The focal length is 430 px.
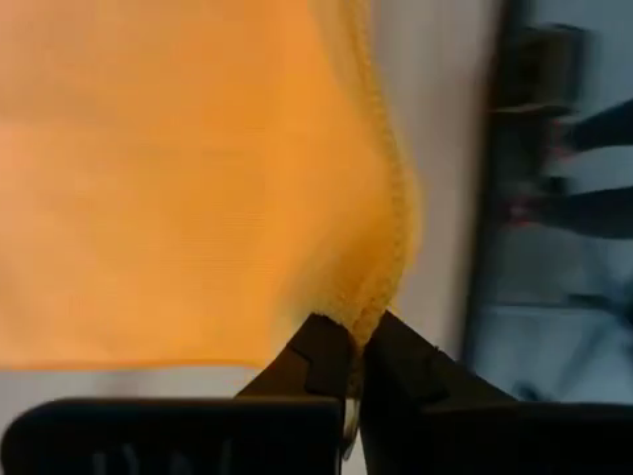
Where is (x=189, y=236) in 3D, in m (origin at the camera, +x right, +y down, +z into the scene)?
(-0.079, 0.000, 0.262)

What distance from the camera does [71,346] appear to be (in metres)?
0.254

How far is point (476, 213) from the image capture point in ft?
0.978

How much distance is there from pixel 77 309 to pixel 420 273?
220mm

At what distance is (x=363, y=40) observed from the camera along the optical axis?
268 mm

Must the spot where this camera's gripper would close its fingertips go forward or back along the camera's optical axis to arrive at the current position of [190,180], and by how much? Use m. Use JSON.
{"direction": "forward", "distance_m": 0.149}

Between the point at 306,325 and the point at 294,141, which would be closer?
the point at 306,325

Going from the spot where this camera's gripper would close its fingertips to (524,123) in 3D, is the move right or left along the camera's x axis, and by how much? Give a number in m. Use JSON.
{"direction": "right", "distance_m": 0.119}

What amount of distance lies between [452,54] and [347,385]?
27.4 cm

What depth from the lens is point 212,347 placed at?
27.1 cm

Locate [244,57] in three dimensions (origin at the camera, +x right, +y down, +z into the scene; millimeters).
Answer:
(-43, -108, 257)

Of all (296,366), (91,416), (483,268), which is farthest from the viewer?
(483,268)

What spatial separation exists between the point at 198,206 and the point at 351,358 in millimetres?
205

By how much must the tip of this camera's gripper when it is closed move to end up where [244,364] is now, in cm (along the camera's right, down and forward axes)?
(-5.6, 6.3, 16.9)

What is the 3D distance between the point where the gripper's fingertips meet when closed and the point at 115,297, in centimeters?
19.8

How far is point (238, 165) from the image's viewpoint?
26.3 centimetres

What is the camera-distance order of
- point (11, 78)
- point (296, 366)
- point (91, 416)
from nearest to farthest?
point (91, 416), point (296, 366), point (11, 78)

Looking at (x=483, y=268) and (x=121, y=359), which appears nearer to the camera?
(x=121, y=359)

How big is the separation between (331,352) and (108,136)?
0.229m

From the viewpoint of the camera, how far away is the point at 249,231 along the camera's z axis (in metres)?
0.268

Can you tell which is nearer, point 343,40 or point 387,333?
point 387,333

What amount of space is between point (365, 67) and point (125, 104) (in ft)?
0.484

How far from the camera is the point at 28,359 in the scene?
0.817ft

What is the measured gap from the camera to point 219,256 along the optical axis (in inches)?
10.51

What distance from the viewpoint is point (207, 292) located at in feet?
0.880

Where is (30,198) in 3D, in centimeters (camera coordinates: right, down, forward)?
(-16.5, -2.2, 24.3)

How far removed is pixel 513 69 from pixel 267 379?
10.18 inches
